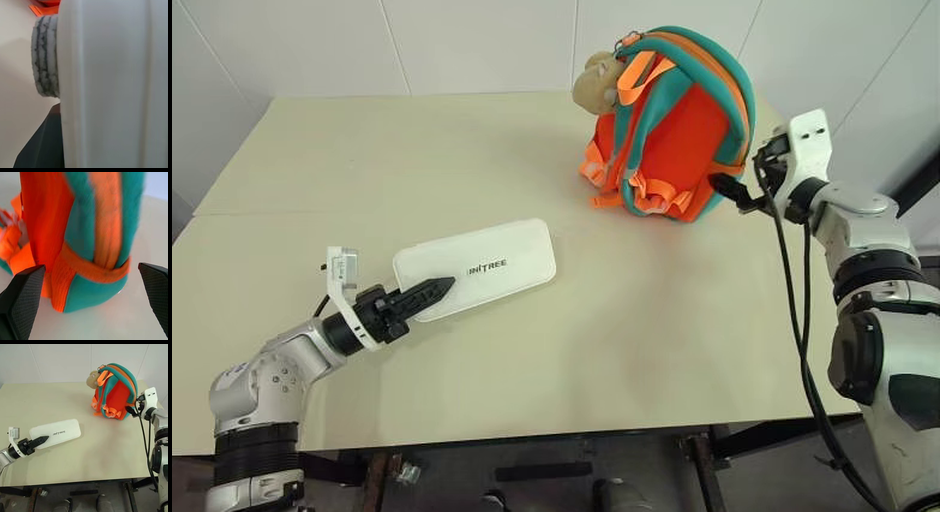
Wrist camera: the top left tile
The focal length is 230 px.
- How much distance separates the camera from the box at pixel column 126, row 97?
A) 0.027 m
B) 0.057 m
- B) 0.057 m
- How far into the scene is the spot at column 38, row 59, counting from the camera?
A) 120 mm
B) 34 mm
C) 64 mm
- C) 64 mm
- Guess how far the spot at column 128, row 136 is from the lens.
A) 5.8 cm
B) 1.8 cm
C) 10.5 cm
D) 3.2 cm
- A) 5.8 cm
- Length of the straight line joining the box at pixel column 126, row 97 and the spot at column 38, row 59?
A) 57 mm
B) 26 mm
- B) 26 mm
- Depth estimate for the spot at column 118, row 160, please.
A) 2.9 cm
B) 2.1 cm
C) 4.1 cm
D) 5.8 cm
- D) 5.8 cm
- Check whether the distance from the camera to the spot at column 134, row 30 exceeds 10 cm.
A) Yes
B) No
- B) No
